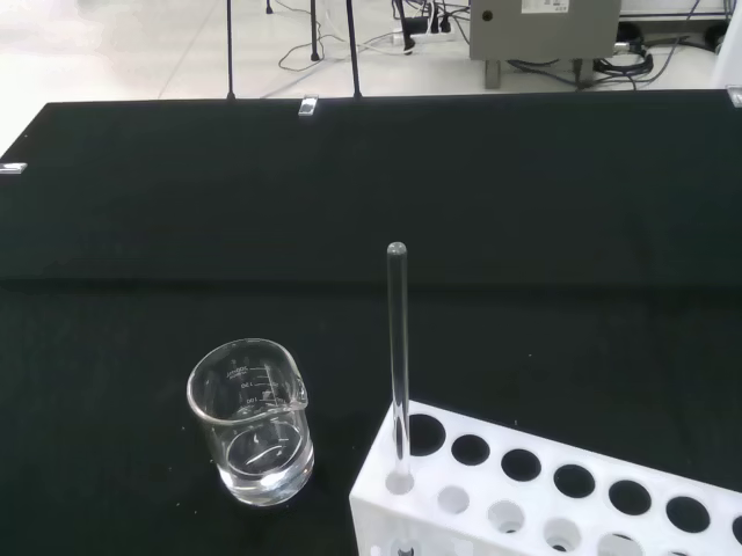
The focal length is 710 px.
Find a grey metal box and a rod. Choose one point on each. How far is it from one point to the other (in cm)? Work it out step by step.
Grey metal box: pixel (577, 31), depth ≈ 217.6 cm
Rod: pixel (395, 251), depth ≈ 28.5 cm
Gap across the image ≈ 96.3 cm
Depth gap = 217.6 - 28.5 = 189.1 cm
Distance = √(gap across the image² + depth gap²) = √(96.3² + 189.1²) = 212.2 cm
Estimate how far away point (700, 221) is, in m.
0.662
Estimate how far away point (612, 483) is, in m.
0.379
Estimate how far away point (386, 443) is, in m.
0.403
